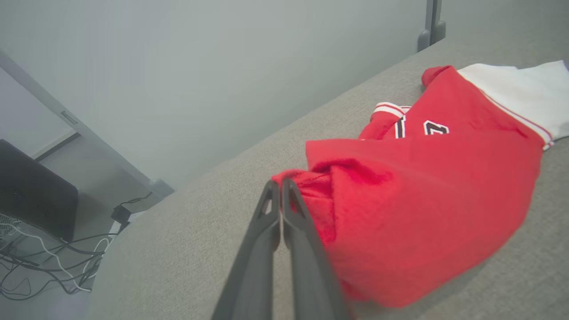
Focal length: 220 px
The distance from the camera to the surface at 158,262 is 26.8 cm.
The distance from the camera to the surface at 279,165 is 30.4 cm.
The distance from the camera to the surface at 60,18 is 32.9 cm.
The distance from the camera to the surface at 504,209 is 14.4 cm.
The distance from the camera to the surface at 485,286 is 14.2 cm.
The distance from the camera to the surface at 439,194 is 13.3 cm.
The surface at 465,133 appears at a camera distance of 17.7 cm.
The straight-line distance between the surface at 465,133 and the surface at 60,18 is 56.8 cm.
